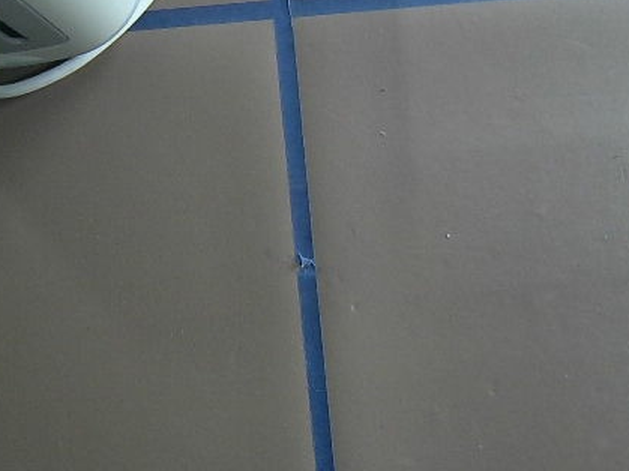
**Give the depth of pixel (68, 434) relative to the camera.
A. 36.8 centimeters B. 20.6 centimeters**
A

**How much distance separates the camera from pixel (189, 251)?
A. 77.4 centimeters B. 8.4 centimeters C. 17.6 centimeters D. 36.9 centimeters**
D

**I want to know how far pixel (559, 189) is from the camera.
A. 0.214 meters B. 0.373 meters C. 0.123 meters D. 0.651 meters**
B

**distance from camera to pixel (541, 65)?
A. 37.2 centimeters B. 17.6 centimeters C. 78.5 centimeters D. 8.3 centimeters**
A

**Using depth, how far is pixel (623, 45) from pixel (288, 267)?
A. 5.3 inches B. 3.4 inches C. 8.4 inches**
C

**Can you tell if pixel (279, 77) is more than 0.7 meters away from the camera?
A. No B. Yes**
A

